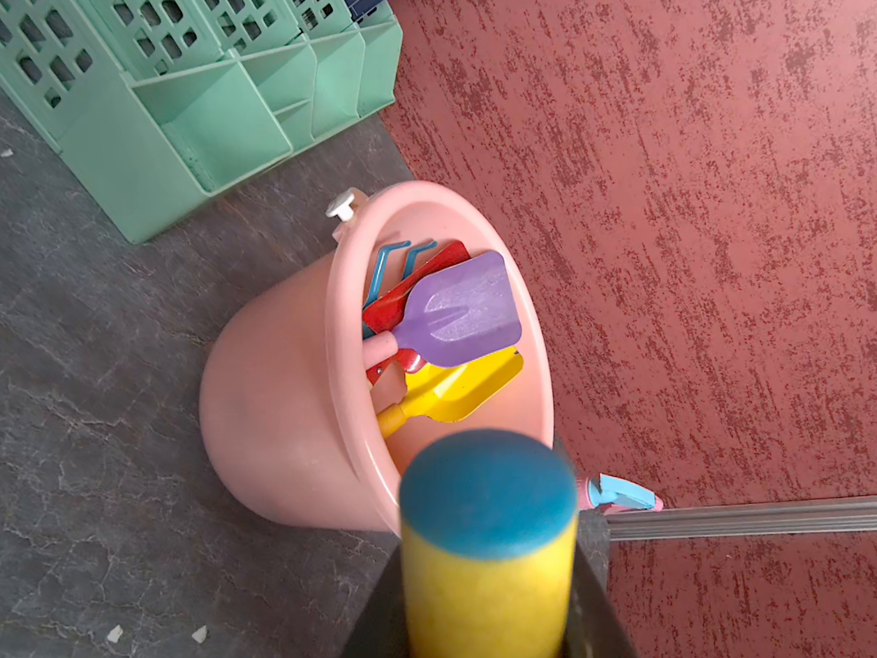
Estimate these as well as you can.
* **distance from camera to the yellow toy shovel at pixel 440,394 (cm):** 37.5
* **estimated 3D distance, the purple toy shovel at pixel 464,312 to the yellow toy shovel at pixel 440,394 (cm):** 6.6
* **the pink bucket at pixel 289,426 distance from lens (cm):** 24.7
